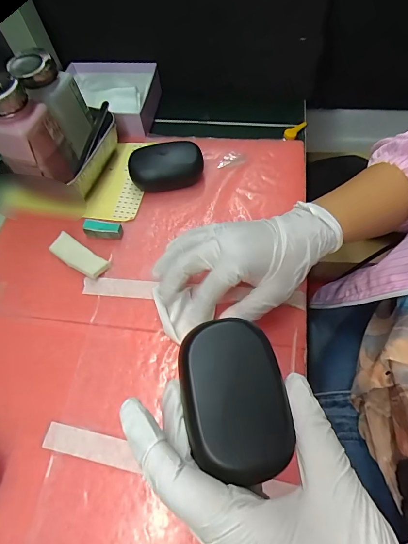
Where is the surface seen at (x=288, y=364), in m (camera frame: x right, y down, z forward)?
(0.074, 0.081, 0.297)

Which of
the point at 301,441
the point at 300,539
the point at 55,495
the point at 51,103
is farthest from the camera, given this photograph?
the point at 51,103

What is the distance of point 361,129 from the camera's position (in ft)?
2.962

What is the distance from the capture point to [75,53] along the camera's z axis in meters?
0.566

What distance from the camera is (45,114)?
0.315 m

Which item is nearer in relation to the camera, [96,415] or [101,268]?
[96,415]

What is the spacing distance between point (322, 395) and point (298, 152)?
0.286 meters

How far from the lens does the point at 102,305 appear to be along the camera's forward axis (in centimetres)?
33.0

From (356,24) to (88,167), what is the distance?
1.528ft

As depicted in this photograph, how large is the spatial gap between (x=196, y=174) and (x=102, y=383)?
245 mm

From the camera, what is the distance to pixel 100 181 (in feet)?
1.308

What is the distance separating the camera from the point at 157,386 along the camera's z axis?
0.962ft

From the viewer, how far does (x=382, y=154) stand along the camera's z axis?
0.341m

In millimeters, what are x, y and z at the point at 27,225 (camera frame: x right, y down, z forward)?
(-199, -53, 373)

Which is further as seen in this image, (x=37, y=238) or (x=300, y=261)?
(x=37, y=238)

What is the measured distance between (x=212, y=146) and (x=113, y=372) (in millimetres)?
292

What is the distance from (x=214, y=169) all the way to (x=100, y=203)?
0.464ft

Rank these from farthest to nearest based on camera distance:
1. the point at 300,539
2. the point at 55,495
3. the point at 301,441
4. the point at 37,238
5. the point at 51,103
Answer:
the point at 37,238 > the point at 51,103 > the point at 55,495 > the point at 301,441 > the point at 300,539

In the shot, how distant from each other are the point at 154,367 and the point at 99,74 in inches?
16.20

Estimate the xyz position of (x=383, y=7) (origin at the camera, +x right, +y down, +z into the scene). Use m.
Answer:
(0.281, -0.416, 0.508)

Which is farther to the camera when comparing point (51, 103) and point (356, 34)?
point (356, 34)

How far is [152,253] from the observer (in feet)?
1.160

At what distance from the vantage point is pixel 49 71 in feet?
1.051
